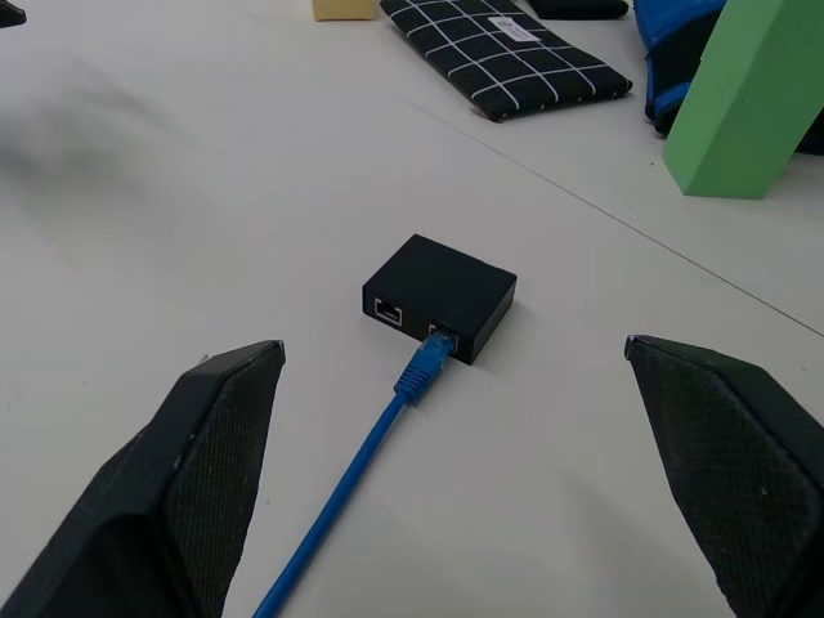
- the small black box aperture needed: 5.6 cm
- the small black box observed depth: 21.8 cm
